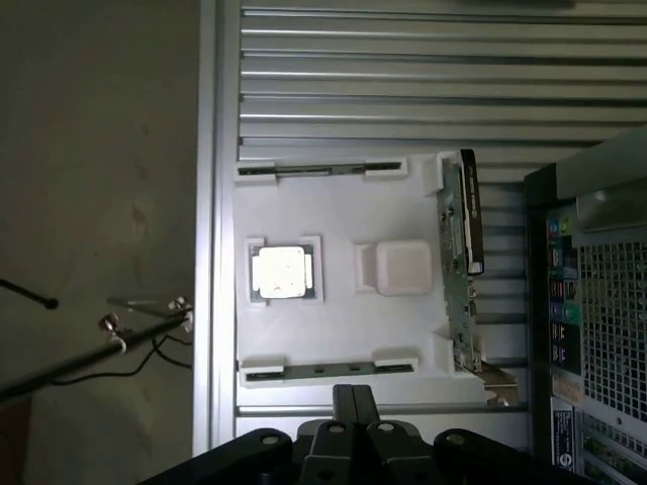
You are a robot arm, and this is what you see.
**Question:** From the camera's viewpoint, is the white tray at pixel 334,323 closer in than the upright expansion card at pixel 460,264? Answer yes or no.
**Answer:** no

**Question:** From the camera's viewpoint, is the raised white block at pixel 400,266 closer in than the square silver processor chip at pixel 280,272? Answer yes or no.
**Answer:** yes

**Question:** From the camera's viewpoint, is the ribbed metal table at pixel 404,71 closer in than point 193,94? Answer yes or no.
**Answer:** yes

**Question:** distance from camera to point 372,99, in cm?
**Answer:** Close to 36.3 cm.

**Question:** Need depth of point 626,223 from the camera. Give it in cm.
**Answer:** Point 626,223 sits about 25.6 cm away.

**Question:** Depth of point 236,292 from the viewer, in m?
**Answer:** About 0.344 m.

